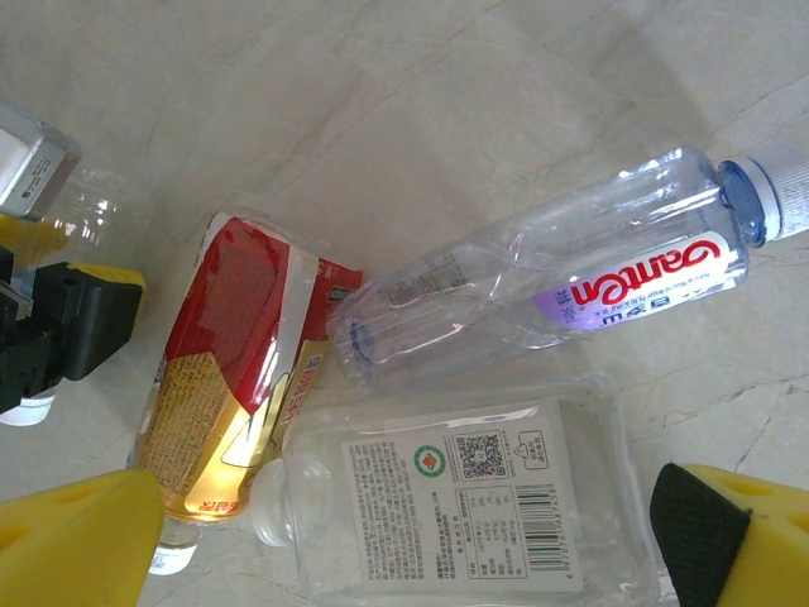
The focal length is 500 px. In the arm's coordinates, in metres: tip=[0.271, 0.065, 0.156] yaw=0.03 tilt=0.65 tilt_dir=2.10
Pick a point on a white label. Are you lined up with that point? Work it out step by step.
White label: at (462, 502)
Where the gripper would land if lowered vertically: (493, 425)
Error right in the image: about -0.013 m
Error up in the image: about -0.030 m
Image right, in the arm's axes = (cos(yaw), sin(yaw)) = (cos(0.03), sin(0.03)) = (1.000, 0.030)
Image up, in the arm's axes = (-sin(yaw), cos(yaw)) = (-0.030, 1.000)
Move = error right * image right + error up * image up = -0.013 * (1.000, 0.030) + (-0.030) * (-0.030, 1.000) = (-0.012, -0.030) m
Goal = tip + move = (0.271, 0.065) + (-0.012, -0.030) = (0.259, 0.035) m
Length of the move = sqrt((-0.012)^2 + (-0.030)^2) = 0.032 m
Lined up (within 0.02 m)? 0.032 >= 0.02, so no
